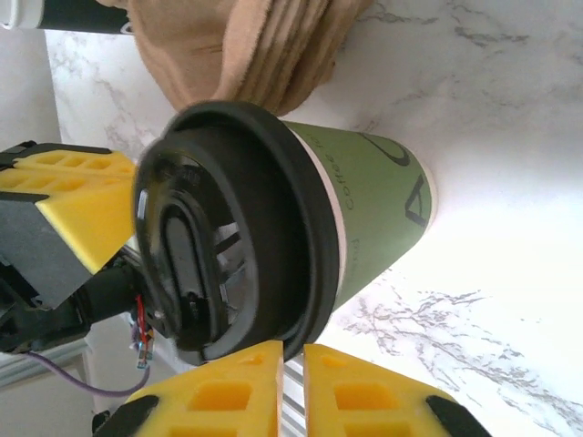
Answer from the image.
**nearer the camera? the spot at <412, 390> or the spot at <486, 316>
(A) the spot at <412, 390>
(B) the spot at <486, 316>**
A

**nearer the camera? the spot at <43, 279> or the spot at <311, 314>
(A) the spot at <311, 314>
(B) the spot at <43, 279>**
A

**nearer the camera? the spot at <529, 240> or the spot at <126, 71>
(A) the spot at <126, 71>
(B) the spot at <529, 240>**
B

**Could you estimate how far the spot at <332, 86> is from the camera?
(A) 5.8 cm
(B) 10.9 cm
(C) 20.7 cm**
C

